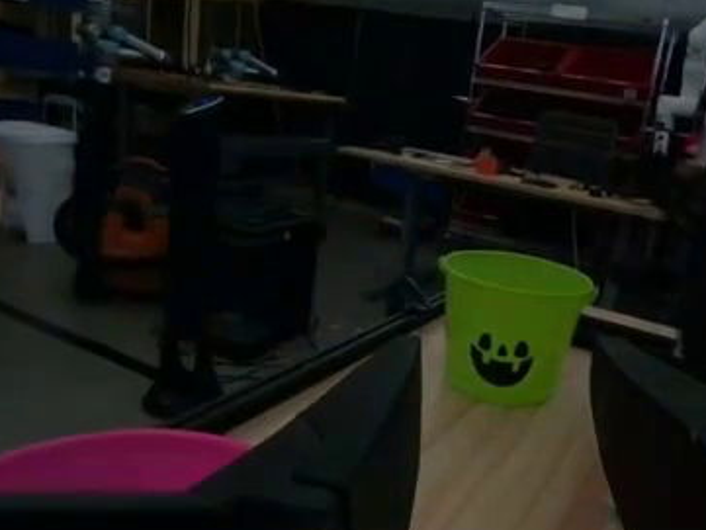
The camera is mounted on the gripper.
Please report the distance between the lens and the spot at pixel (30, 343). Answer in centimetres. approximately 257.8 centimetres
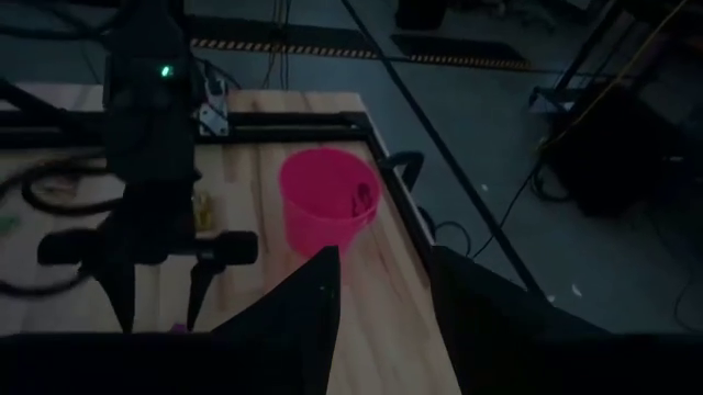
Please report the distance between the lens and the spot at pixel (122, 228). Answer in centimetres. approximately 28.1 centimetres
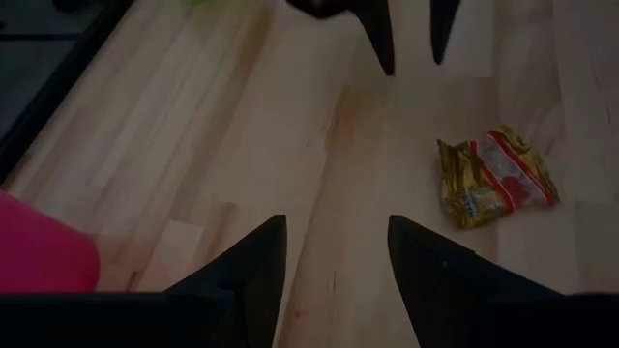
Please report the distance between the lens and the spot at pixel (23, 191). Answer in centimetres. approximately 36.0 centimetres
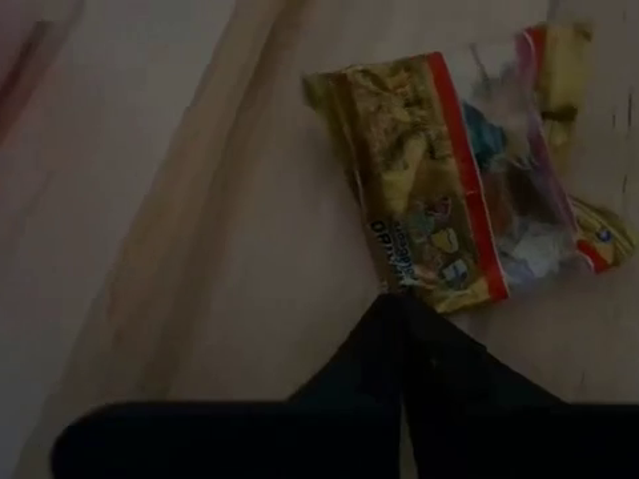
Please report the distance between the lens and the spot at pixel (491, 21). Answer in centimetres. approximately 13.7 centimetres
